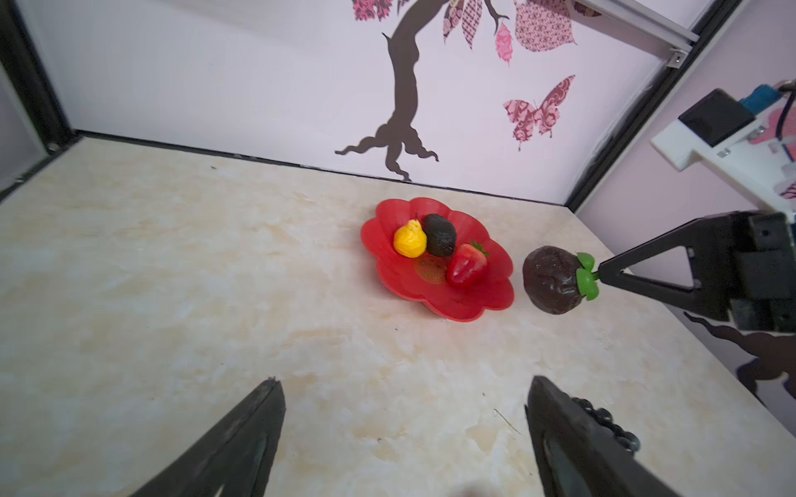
Towing the strawberry seen at (x=468, y=263) and the dark brown fruit seen at (x=551, y=266) away from the lens together, is the strawberry seen at (x=468, y=263) the trailing one? Return JSON. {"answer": "no"}
If the gripper traveled in a straight line from the camera to each object, which trip would be longer, the dark brown fruit seen at (x=551, y=266) or the strawberry seen at (x=468, y=263)? Return JSON. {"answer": "the strawberry"}
